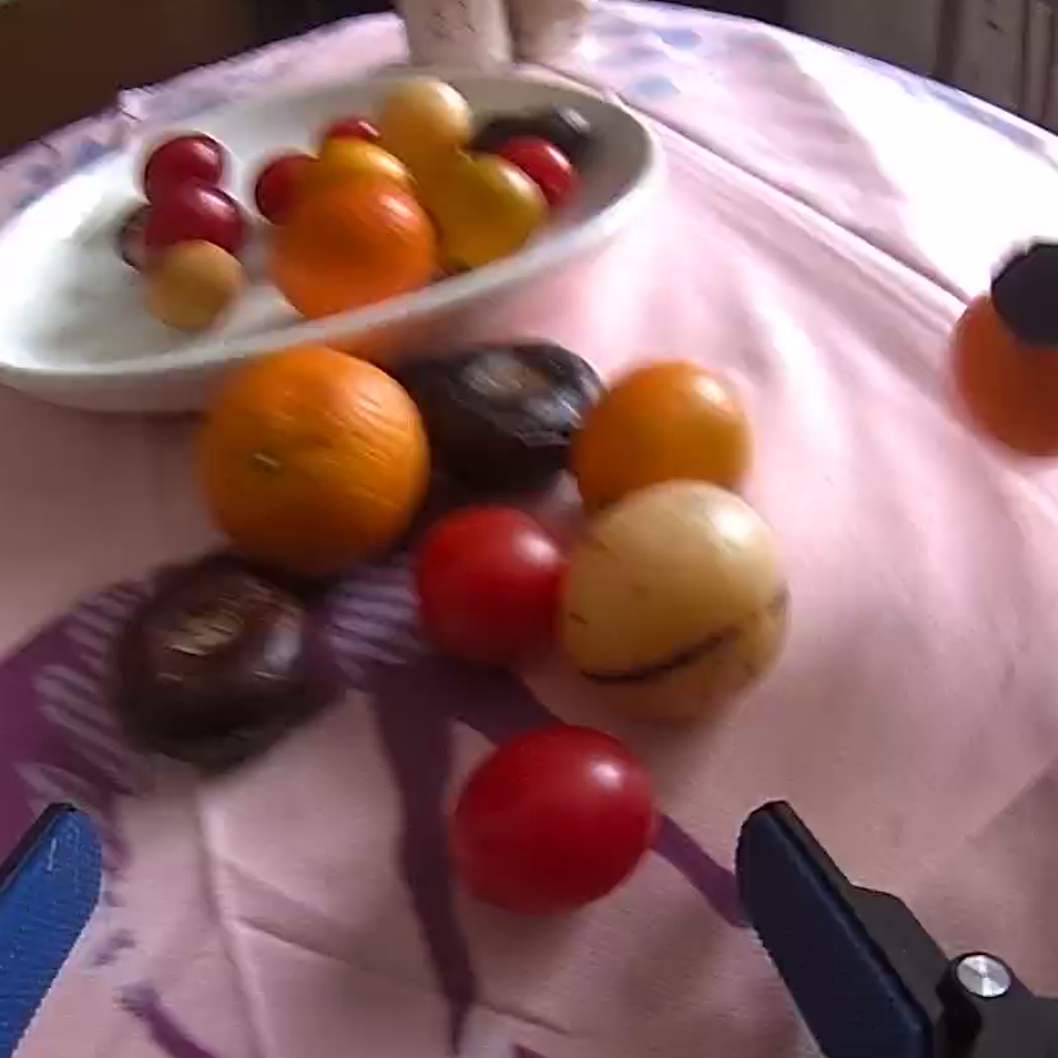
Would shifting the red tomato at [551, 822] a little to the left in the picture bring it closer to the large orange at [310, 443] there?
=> yes
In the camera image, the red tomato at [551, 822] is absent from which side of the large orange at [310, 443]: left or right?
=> left
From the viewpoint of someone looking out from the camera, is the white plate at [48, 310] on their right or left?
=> left
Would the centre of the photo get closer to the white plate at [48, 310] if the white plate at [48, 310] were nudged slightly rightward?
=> yes
